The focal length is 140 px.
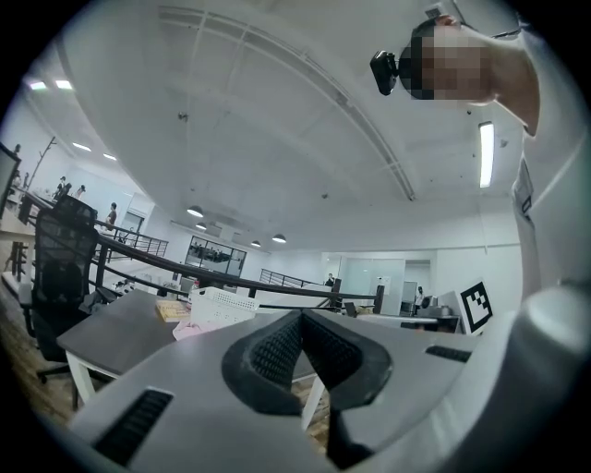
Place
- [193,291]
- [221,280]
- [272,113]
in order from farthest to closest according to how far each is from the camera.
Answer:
[272,113] > [221,280] > [193,291]

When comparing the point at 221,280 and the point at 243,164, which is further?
the point at 243,164

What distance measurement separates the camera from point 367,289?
457.5cm

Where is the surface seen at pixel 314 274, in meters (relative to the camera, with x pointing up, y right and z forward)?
(-1.451, 0.663, 5.120)

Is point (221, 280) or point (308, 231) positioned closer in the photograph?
point (221, 280)

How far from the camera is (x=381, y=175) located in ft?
8.622

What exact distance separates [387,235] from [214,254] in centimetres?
653.1

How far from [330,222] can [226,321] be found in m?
4.396

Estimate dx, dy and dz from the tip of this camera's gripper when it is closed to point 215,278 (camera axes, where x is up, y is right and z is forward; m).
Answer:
(-0.305, -0.700, 0.949)

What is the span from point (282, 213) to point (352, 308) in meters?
4.298

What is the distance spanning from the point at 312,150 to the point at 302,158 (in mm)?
328

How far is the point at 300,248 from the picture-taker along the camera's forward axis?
5268 mm

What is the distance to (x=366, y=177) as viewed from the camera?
285.1 centimetres

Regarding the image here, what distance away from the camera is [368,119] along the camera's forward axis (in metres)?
1.486

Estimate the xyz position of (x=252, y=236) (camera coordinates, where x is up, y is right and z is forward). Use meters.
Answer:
(-0.018, -1.991, 6.072)

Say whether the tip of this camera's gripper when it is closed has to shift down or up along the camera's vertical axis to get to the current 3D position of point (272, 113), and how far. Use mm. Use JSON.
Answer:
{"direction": "up", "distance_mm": 2144}

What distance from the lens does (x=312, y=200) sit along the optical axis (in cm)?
425.7

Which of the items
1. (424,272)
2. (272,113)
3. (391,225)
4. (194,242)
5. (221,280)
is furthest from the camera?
(194,242)

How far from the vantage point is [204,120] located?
2.008 meters

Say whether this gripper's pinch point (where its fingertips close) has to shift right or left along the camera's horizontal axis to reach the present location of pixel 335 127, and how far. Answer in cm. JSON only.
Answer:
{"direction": "right", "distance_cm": 64.1}

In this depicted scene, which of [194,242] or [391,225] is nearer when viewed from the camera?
[391,225]

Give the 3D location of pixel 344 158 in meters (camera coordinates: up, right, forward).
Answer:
(1.588, 0.973, 2.519)

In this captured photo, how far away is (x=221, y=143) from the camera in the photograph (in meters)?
2.623

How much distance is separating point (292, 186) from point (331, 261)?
3348 millimetres

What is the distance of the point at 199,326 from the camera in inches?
19.15

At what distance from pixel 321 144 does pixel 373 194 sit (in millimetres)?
1940

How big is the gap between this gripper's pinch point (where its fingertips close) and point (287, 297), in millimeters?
3339
